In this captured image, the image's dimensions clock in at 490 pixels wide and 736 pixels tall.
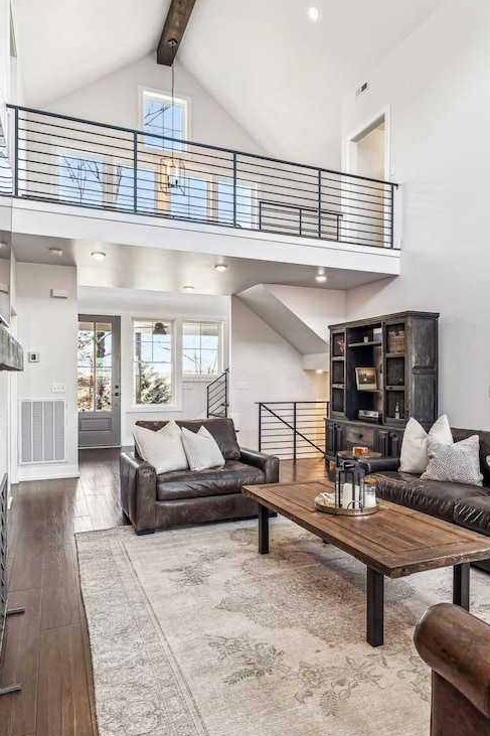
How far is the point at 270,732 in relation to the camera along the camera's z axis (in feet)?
5.59

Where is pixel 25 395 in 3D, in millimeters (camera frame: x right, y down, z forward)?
(-2655, 344, 6485)

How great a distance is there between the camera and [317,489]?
3515 millimetres

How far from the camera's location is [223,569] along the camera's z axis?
10.5 ft

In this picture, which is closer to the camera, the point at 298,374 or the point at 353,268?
the point at 353,268

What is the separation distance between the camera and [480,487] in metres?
3.71

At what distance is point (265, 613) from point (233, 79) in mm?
8333

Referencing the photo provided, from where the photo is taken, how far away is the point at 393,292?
22.0 feet

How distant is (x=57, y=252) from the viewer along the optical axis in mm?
5794

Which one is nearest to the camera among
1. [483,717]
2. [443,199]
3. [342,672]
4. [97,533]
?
[483,717]

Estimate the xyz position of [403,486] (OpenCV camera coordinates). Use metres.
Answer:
(1.22, 0.91, 3.89)

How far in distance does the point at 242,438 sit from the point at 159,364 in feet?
7.99

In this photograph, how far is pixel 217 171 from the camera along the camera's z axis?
9.79 meters

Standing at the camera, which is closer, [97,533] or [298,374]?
[97,533]

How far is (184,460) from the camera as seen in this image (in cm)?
437

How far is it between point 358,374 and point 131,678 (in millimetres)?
5201

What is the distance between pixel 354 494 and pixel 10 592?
80.3 inches

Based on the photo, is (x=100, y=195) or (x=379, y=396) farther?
(x=100, y=195)

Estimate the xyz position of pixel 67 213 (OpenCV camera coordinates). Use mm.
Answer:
(-1670, -1450, 5128)

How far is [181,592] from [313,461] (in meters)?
5.33

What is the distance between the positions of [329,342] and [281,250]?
2.10 meters

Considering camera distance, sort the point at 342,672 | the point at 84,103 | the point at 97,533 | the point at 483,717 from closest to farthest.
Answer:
the point at 483,717 < the point at 342,672 < the point at 97,533 < the point at 84,103

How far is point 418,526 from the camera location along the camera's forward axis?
265cm
